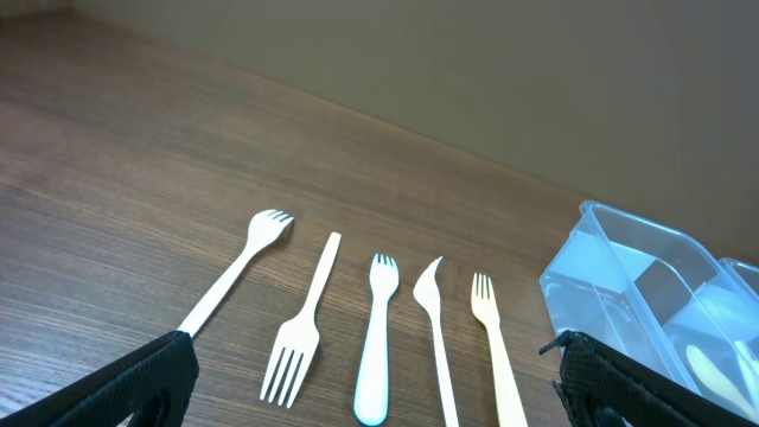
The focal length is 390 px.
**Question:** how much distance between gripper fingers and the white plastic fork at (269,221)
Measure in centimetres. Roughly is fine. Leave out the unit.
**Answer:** 26

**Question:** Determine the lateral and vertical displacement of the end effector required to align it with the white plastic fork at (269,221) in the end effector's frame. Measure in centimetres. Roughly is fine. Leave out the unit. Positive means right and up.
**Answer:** [-10, -8]

